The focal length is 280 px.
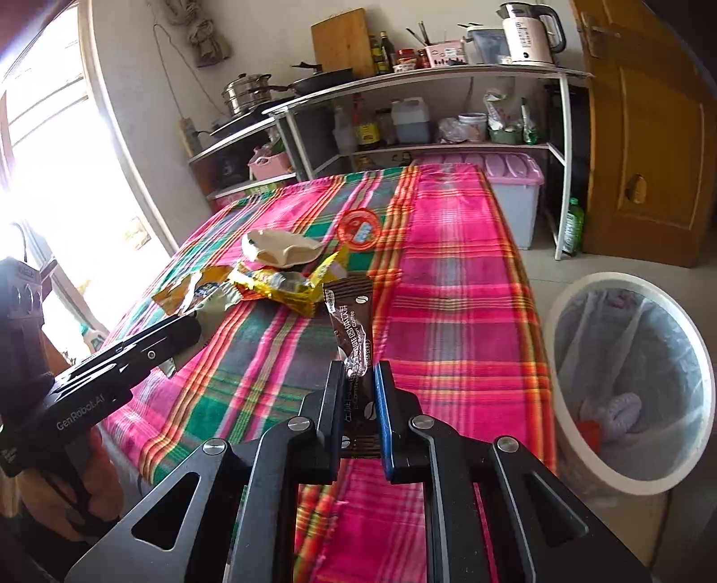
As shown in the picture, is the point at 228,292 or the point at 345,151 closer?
the point at 228,292

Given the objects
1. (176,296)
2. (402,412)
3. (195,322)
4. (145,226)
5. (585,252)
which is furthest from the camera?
(145,226)

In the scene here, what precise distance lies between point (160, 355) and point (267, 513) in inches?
5.00

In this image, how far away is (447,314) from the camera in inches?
7.78

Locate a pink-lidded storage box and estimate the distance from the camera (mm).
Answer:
(516, 197), 812 mm

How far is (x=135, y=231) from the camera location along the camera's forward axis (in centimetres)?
262.9

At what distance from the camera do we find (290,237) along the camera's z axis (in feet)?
1.028

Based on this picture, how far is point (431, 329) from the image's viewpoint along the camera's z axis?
0.630ft

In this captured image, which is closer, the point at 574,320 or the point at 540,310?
the point at 574,320

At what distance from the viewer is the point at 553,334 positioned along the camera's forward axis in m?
0.198

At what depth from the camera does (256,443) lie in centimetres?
7.1

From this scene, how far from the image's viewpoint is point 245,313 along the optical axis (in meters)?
0.267

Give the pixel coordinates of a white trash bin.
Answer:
(627,380)

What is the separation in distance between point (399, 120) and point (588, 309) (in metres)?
1.116

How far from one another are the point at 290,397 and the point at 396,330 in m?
0.090

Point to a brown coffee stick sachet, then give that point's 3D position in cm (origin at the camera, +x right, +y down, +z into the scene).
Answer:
(352, 314), at (-0.2, 0.6, 13.7)

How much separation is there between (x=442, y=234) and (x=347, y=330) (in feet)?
0.626

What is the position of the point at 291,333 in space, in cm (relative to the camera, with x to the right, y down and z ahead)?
(-5.5, 2.6, 22.5)

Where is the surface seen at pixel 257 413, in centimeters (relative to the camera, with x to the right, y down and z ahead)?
(-7.0, 7.9, 17.6)

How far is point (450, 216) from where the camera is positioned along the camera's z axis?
0.300m
